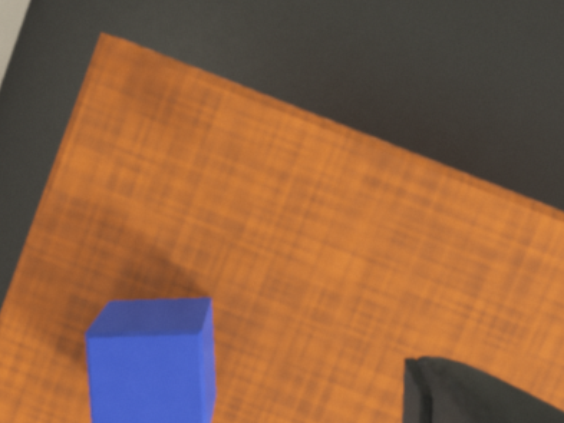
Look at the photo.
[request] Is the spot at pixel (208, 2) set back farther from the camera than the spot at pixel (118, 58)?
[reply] Yes.
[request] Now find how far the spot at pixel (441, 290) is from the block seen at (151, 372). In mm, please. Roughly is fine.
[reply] 75
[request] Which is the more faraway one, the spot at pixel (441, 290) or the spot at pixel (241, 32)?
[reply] spot at pixel (241, 32)
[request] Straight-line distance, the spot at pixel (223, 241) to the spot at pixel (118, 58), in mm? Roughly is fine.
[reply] 52
